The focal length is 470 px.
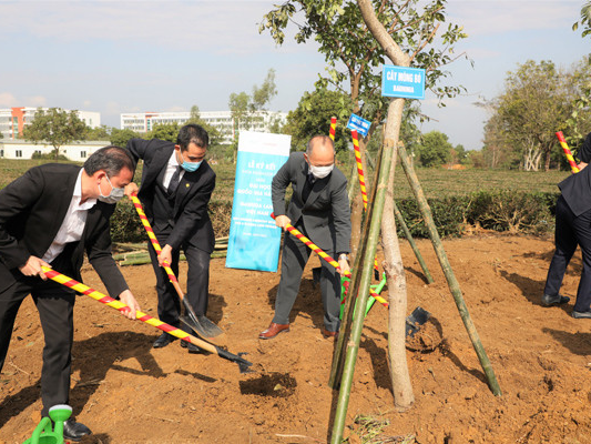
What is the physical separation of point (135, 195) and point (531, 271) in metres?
5.71

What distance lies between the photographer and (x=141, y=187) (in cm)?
417

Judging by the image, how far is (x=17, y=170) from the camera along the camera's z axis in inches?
1207

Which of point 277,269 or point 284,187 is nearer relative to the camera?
point 284,187

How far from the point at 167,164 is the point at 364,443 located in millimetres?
2740

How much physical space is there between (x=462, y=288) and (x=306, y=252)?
267 cm

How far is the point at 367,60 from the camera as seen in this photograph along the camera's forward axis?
588 cm

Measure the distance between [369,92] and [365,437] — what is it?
452 cm

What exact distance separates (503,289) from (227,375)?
164 inches

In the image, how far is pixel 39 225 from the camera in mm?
2823

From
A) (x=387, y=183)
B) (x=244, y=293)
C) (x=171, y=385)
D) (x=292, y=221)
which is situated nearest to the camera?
(x=387, y=183)

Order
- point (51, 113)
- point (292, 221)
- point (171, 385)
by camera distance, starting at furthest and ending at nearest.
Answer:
point (51, 113) > point (292, 221) > point (171, 385)

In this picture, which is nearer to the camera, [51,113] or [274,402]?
[274,402]

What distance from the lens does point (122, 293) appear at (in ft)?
10.7

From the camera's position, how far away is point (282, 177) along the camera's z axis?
14.8 ft

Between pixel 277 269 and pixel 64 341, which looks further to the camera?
pixel 277 269

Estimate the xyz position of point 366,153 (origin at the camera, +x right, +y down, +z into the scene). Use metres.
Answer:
(0.85, -0.82, 5.60)

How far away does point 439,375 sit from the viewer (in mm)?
3491

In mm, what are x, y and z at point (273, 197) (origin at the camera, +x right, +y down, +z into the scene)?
(-216, -242, 4538)

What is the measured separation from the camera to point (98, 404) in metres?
3.35

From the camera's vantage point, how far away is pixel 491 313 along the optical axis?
5.31m

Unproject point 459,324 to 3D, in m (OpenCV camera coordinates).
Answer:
(1.70, 1.07, 4.86)

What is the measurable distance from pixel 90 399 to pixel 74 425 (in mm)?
523
